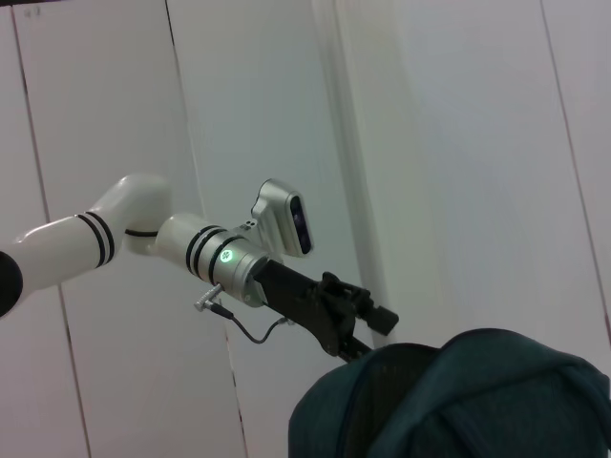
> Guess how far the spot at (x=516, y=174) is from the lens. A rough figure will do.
75 cm
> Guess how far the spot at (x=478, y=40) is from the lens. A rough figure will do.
78 cm
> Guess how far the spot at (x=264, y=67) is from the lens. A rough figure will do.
153 cm
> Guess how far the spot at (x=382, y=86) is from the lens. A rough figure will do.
117 cm
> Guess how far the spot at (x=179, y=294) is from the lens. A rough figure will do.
156 cm
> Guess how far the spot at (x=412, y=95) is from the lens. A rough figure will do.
103 cm
